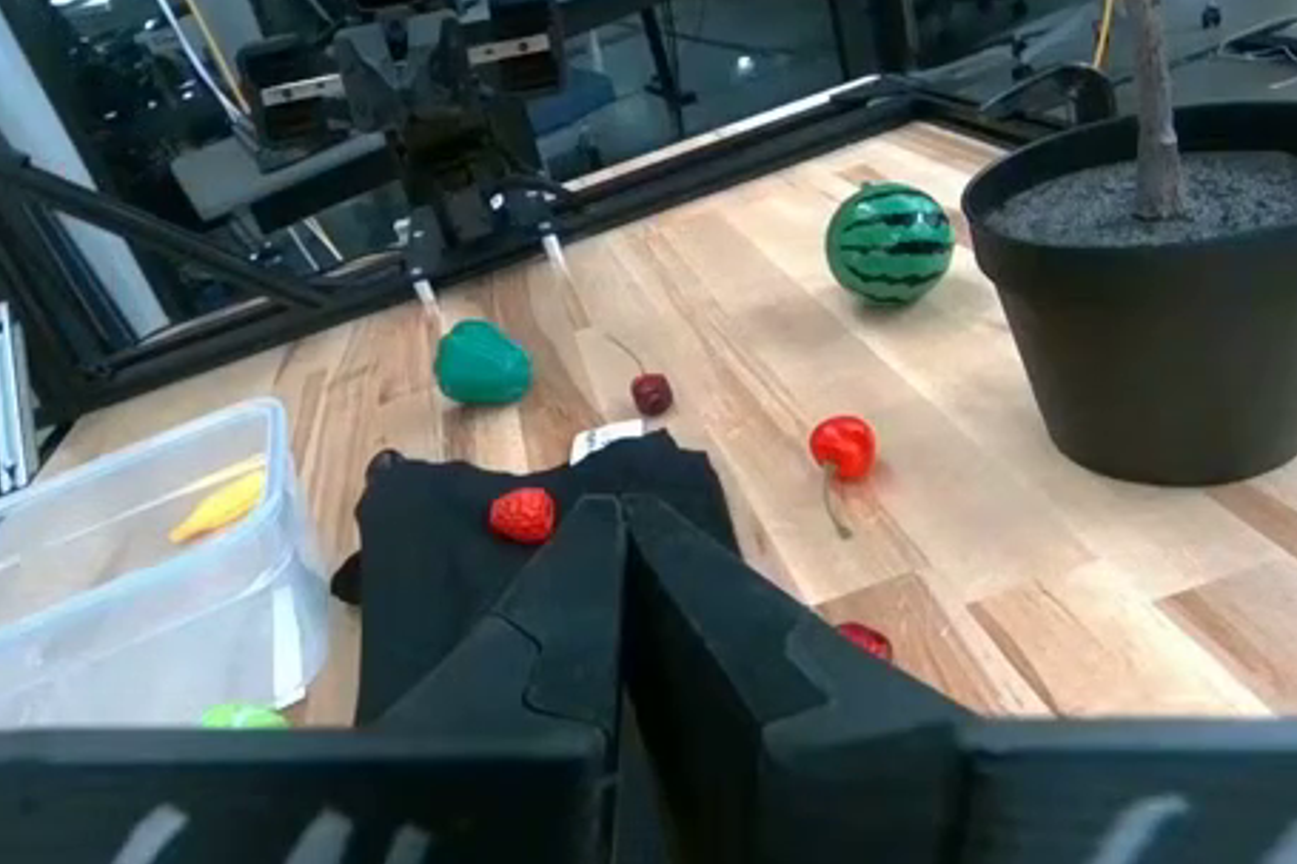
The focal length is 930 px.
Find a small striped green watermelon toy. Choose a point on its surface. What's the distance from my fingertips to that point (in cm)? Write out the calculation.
Where the fingertips would meet: pixel (631, 531), depth ≈ 10.9 cm
Small striped green watermelon toy: pixel (893, 229), depth ≈ 45.5 cm
Ahead = object depth − fingertip depth = 45.5 − 10.9 = 34.6 cm
Right of the fingertips ≈ 16.3 cm
Down from the fingertips ≈ -9.0 cm
Total distance = √(ahead² + right² + down²) = √(34.6² + 16.3² + (-9.0)²) = 39.3 cm
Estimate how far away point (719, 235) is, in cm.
66.0
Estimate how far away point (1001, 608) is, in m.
0.290
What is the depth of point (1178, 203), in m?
0.300
